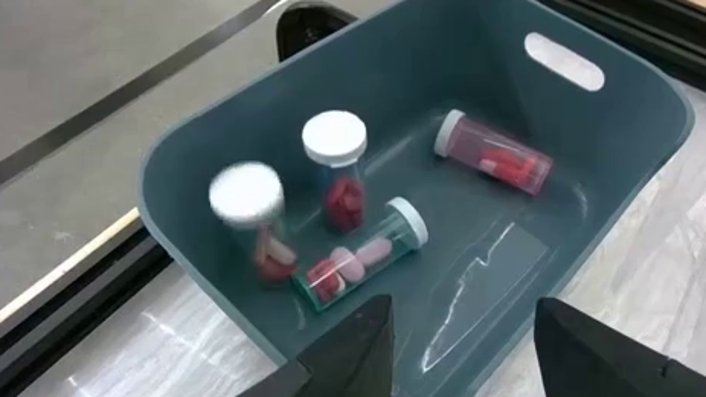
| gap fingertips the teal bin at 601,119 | 178 millimeters |
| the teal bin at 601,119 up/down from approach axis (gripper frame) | up 23 millimeters |
